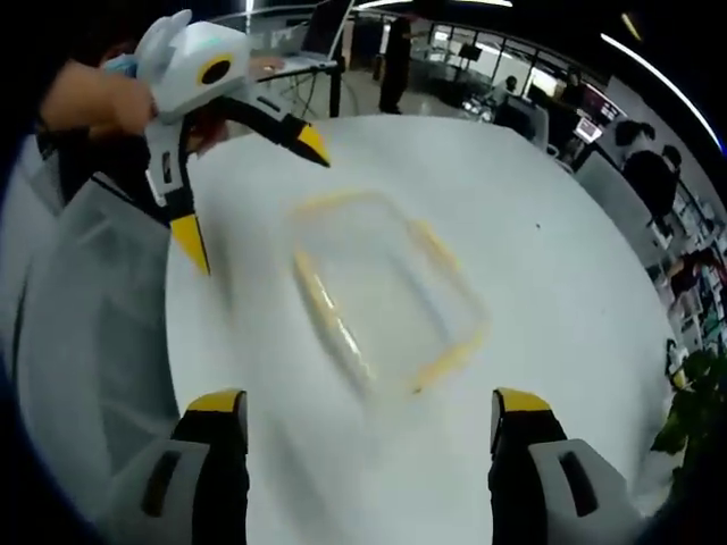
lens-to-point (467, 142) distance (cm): 54.4
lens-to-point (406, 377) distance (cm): 20.4
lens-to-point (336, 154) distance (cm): 40.5
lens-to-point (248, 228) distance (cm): 28.2
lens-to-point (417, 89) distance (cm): 347.6
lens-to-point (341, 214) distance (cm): 31.2
